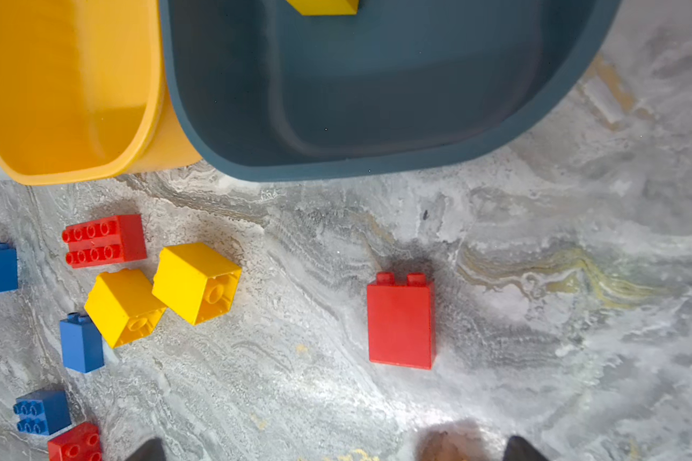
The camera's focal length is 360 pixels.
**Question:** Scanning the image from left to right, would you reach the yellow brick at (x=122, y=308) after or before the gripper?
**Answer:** Before

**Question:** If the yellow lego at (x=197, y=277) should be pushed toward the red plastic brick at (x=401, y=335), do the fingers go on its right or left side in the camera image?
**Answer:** Left

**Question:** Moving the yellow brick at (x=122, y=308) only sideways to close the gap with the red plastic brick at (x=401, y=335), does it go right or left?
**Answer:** Right

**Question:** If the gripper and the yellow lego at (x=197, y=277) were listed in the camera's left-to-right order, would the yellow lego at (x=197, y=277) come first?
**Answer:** Yes

